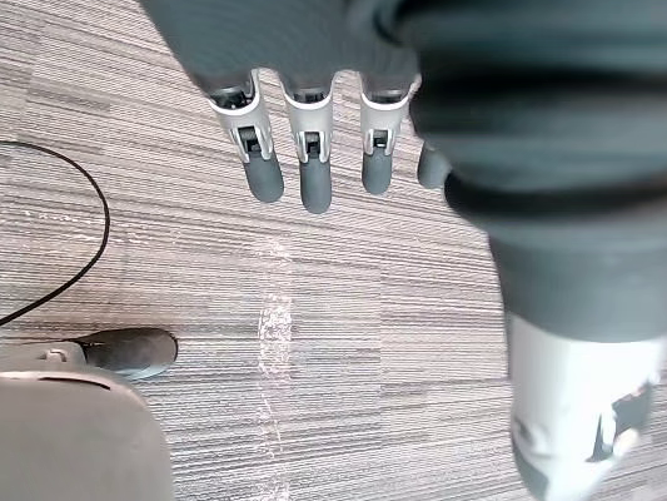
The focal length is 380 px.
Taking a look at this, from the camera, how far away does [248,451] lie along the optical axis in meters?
0.554

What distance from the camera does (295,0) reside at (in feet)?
0.211

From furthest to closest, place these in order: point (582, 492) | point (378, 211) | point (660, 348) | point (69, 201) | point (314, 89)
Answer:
1. point (378, 211)
2. point (69, 201)
3. point (314, 89)
4. point (582, 492)
5. point (660, 348)

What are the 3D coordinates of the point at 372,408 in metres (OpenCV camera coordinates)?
(0.066, 0.267, 0.638)

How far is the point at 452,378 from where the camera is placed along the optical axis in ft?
2.332

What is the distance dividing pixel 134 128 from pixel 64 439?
1.589ft

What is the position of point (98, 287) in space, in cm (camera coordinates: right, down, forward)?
(-31.3, 4.9, 51.3)

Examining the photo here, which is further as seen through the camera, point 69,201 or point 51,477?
point 69,201

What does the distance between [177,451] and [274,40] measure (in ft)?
1.900

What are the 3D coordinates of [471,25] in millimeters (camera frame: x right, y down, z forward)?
(18, -29, 48)

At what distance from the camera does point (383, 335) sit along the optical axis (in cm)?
66.7

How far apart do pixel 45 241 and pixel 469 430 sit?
0.752 meters

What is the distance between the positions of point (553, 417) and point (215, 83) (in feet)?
0.350

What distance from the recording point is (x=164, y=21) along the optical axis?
0.074 m

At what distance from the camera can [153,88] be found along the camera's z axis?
0.583m

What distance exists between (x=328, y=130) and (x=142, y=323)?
18.99 inches

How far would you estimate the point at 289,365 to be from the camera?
594 millimetres

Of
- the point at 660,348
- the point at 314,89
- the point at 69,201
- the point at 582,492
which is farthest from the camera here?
the point at 69,201

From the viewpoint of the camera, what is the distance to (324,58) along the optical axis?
77 millimetres

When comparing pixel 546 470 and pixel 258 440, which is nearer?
pixel 546 470

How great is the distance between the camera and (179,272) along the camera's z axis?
55.2cm

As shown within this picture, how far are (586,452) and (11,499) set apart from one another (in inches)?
8.43

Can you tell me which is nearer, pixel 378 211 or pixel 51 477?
pixel 51 477
